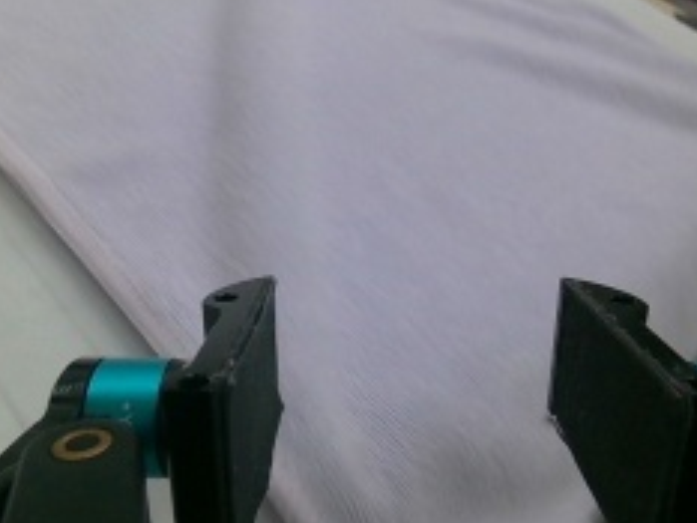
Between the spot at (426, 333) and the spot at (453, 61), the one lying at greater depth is the spot at (453, 61).
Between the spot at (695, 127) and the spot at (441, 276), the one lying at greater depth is the spot at (695, 127).
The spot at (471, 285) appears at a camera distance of 19.2cm.
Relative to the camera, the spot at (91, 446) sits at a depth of 6.5cm.
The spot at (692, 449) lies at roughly 6.7cm from the camera.
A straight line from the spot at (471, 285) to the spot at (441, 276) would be 0.9cm long.
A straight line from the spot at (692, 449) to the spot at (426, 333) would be 10.7cm long.
